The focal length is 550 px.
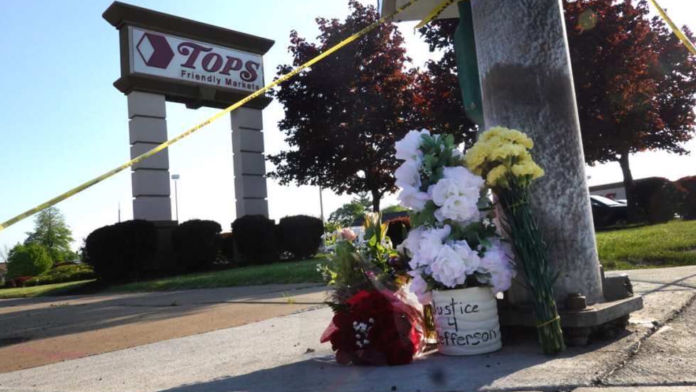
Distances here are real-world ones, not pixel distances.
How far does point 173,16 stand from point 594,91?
503 inches

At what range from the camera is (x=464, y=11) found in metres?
4.01

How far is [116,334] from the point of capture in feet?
18.1

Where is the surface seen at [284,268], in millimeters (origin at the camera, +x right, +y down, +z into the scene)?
(-1427, 1622, 12424)

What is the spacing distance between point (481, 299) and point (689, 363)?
37.9 inches

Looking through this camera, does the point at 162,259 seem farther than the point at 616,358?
Yes

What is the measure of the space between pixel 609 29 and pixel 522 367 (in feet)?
52.5

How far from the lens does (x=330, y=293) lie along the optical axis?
3355 millimetres

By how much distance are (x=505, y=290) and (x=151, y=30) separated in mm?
16127

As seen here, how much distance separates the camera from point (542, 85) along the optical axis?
3145 millimetres

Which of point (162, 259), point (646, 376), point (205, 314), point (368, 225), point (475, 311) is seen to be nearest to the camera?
point (646, 376)

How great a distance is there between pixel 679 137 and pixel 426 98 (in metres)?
11.2

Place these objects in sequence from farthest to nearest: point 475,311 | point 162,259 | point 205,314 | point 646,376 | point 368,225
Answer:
point 162,259, point 205,314, point 368,225, point 475,311, point 646,376

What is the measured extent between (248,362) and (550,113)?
92.6 inches

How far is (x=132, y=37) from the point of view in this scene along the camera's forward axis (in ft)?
53.2

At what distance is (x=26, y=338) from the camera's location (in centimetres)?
586

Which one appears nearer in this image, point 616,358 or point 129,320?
point 616,358

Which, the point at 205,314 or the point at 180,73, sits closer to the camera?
the point at 205,314

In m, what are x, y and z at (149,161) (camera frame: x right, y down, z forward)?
(-5.96, -1.05, 16.65)

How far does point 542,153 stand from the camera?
10.2ft

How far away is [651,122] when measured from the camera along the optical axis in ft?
54.0

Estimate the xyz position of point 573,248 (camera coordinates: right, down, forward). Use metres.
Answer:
(1.26, 0.29, 3.04)

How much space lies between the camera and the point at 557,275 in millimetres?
2825
